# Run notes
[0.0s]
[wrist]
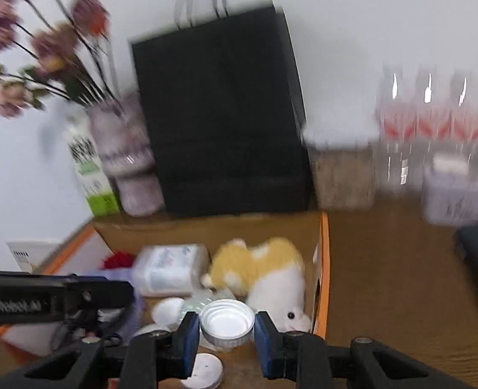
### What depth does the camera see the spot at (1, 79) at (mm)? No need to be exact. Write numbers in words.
Five hundred five millimetres.

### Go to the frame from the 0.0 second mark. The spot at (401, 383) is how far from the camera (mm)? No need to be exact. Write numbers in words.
Fifty-seven millimetres.

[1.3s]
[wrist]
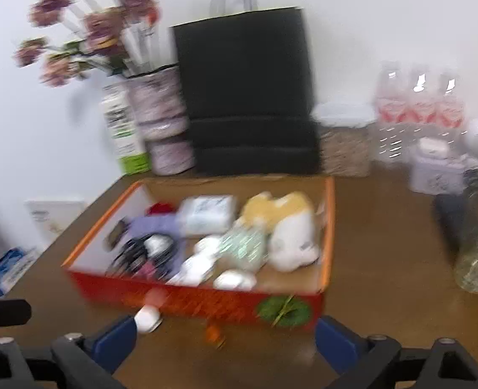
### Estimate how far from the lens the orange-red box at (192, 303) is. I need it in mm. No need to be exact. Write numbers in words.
Three hundred twenty-nine millimetres.

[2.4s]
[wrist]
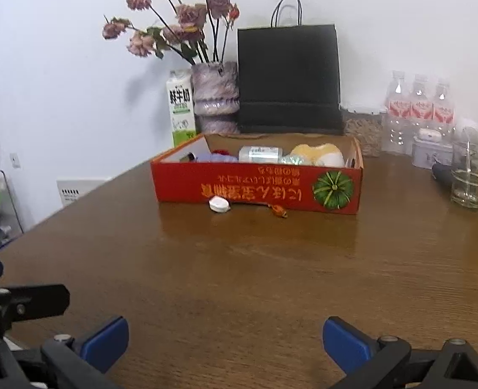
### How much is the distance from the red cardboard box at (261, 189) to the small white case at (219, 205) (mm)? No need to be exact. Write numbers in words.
Sixty-six millimetres.

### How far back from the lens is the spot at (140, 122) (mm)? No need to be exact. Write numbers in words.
One thousand seventy-six millimetres.

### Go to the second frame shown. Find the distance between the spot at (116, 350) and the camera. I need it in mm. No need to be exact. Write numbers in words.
Ninety-seven millimetres.

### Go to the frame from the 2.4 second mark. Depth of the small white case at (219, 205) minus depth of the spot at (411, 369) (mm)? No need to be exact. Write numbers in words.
Three hundred ninety-seven millimetres.

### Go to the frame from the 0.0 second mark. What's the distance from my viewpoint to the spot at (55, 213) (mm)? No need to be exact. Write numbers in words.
Eight hundred eighty-seven millimetres.

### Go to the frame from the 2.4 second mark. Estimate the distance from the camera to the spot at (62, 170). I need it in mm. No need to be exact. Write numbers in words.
One thousand three hundred twenty-seven millimetres.

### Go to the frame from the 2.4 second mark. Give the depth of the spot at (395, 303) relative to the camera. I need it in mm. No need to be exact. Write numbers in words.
Two hundred sixty-two millimetres.

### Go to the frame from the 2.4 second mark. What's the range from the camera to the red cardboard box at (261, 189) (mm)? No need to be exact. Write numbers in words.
Four hundred sixty-five millimetres.

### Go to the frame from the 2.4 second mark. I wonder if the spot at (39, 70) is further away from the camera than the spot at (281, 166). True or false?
True.

